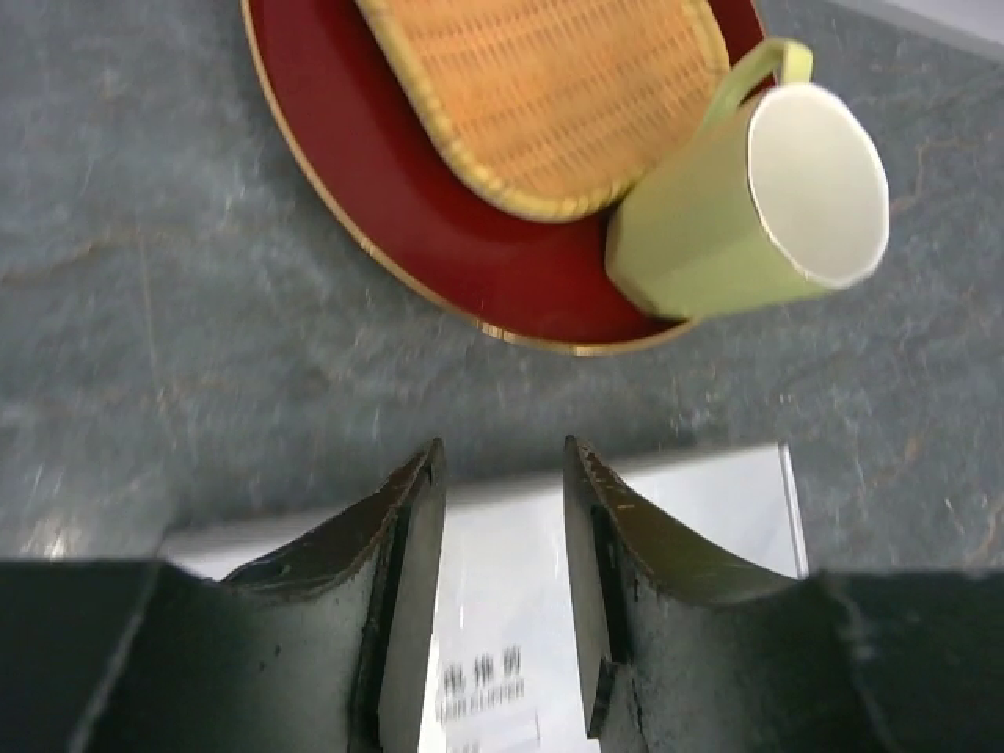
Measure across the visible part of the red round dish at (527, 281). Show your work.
Actual span ≈ 20.8 cm
Edge pixels: (246, 32), (626, 350)
Span in the image = √((626 − 246)² + (350 − 32)²) = 496 px
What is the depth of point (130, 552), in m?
0.225
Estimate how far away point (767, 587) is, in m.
0.066
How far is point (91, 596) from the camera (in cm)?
3.3
